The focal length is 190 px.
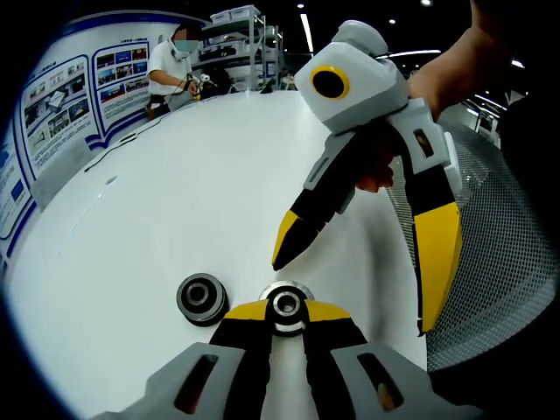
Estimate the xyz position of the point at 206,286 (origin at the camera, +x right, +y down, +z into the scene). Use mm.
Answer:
(-61, 57, 129)

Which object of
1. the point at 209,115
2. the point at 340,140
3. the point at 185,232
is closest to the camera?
the point at 340,140

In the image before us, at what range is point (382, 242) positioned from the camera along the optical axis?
7.25 inches

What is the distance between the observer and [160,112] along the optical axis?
3.598ft

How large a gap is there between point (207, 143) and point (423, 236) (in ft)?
1.513

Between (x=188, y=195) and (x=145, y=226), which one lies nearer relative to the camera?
(x=145, y=226)

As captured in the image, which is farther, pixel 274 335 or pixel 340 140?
pixel 340 140

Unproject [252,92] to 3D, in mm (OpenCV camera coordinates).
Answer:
(-266, -1047, 1327)

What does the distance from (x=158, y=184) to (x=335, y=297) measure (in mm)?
328

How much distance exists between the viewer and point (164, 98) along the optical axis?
1.039m

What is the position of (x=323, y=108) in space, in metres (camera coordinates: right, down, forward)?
(0.030, -0.080, 0.121)

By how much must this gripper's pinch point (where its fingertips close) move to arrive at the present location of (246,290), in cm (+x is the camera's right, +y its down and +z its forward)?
(-3.6, 0.7, 3.4)

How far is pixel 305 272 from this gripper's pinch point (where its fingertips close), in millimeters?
50

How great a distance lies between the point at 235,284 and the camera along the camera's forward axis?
0.153 meters

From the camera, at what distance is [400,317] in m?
0.122

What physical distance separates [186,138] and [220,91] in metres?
1.649

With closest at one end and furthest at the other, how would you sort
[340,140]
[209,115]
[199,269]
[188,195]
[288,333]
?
[288,333] → [340,140] → [199,269] → [188,195] → [209,115]

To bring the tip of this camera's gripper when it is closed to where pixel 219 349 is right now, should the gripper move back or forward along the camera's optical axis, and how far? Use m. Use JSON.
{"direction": "back", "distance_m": 0.063}

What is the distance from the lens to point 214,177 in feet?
0.932

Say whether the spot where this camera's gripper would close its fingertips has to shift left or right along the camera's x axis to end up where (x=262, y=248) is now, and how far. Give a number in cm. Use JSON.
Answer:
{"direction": "left", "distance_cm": 2.4}

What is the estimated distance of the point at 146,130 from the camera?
656 mm

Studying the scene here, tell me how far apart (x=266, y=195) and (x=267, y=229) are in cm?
6.1

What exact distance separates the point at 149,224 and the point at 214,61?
8.414 feet

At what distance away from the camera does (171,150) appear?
39.7 cm

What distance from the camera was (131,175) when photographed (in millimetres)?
318

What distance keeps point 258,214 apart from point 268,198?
0.033 metres

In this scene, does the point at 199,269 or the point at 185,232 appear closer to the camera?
the point at 199,269
